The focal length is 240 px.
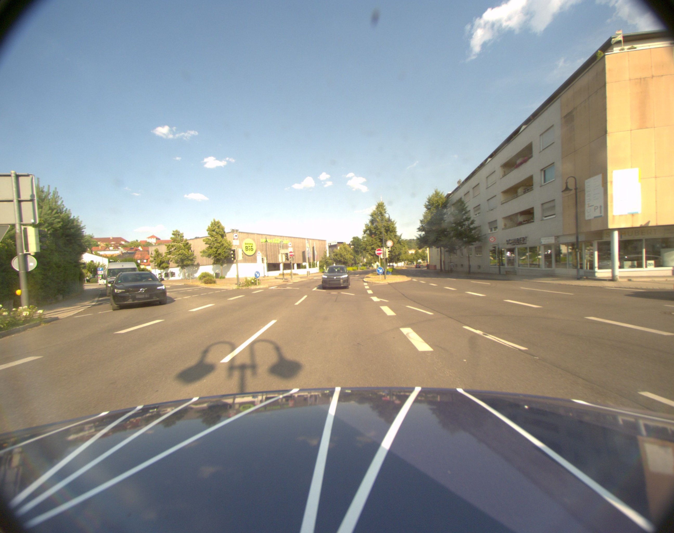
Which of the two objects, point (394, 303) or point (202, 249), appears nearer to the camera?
point (394, 303)

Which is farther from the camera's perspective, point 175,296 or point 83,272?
point 83,272

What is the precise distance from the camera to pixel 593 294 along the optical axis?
10.7m

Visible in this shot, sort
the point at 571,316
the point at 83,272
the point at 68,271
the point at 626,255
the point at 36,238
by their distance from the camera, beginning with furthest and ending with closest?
the point at 83,272
the point at 626,255
the point at 68,271
the point at 36,238
the point at 571,316

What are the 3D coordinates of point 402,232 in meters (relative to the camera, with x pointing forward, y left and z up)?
(38.08, -10.39, 5.85)

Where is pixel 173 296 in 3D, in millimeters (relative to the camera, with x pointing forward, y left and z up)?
(16298, 11367, -1856)

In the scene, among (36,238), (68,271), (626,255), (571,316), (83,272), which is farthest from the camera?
(83,272)

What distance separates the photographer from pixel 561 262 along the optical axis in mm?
19174

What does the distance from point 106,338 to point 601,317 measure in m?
13.3

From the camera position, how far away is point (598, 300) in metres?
9.04

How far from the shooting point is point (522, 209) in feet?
72.2

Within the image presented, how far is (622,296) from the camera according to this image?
981 cm

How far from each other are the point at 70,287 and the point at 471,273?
39363mm

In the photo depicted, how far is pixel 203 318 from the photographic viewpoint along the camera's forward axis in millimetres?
8320

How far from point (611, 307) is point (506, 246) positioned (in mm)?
19997

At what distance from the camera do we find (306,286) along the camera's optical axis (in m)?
20.2

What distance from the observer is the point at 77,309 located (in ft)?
38.2

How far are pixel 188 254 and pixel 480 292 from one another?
4771 cm

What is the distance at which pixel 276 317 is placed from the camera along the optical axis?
8.18m

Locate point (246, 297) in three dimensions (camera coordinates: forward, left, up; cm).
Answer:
(1366, 530, -163)

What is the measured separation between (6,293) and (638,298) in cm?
2607

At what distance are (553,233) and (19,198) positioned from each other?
29531 millimetres

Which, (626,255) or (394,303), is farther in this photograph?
(626,255)
